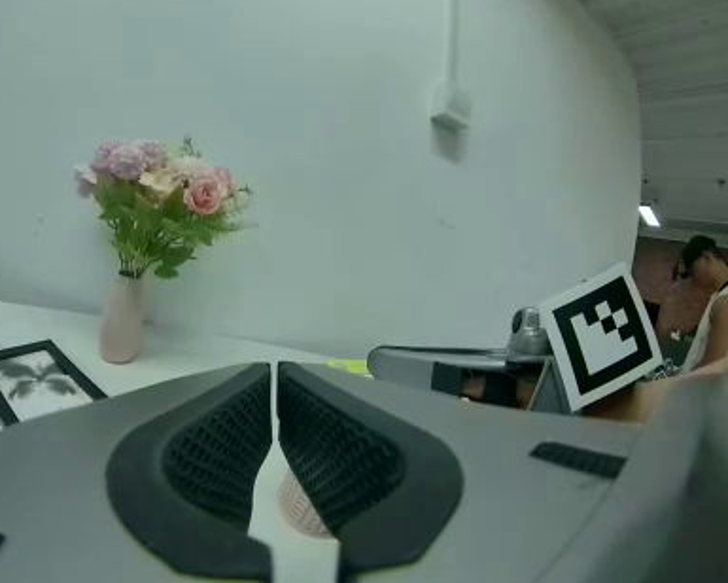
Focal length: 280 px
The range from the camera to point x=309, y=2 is 39.3 cm.
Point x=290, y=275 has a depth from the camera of 55.1 cm.
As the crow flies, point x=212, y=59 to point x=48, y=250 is 47.7 cm.
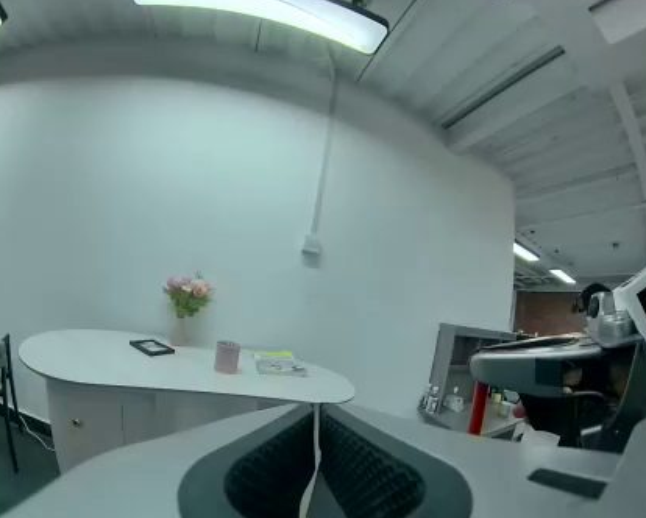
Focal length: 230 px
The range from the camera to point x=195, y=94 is 119.9 cm.
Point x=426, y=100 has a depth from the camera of 164.9 cm.
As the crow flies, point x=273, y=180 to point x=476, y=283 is 175.0 cm.
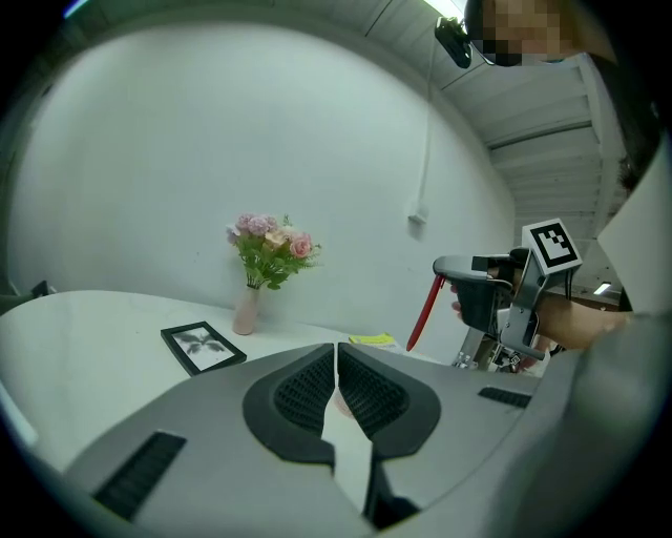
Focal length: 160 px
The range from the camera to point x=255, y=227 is 33.5 cm.
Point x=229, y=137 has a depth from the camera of 39.2 cm.
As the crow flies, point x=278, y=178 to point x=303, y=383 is 57.9 cm.
